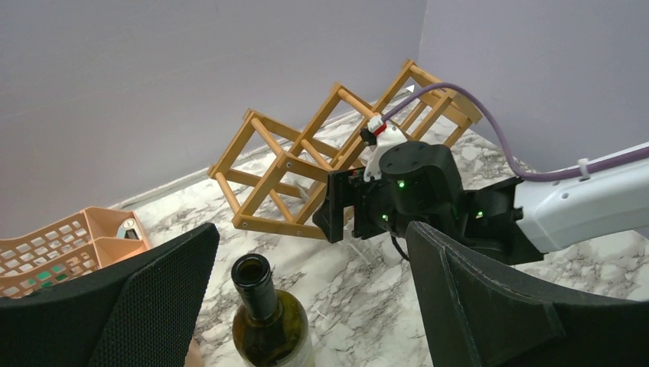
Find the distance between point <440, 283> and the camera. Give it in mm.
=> 110
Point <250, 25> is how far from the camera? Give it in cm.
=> 62.9
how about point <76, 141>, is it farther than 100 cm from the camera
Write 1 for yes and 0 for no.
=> 0
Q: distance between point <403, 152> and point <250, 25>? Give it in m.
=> 0.453
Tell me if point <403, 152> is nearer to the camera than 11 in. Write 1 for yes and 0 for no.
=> 0
